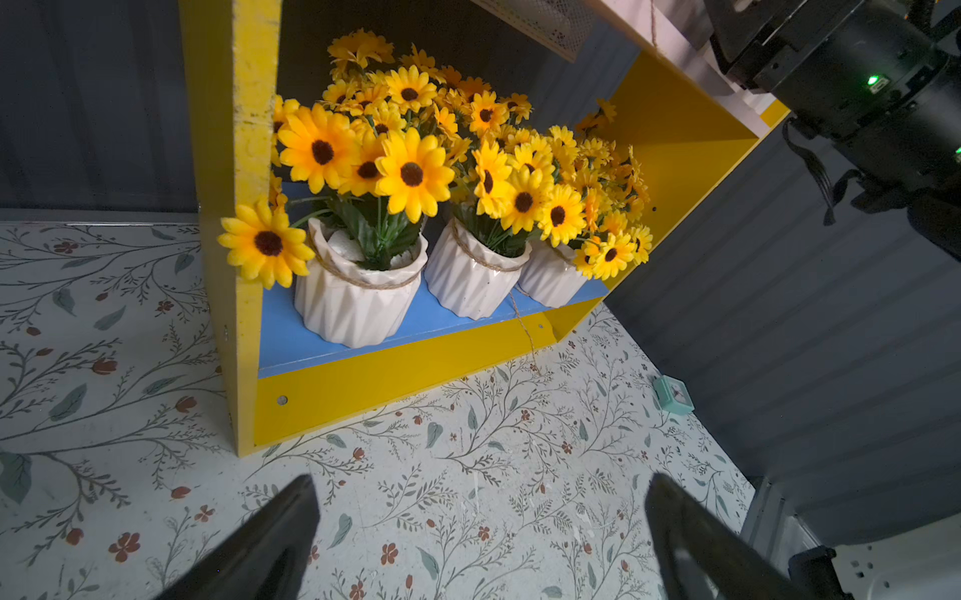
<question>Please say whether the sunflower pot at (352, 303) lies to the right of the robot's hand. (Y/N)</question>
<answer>N</answer>
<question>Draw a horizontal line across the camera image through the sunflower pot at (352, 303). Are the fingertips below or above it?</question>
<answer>below</answer>
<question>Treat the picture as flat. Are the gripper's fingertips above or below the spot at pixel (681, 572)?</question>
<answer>above</answer>
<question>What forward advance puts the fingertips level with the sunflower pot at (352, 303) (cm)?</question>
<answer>14.5 centimeters</answer>
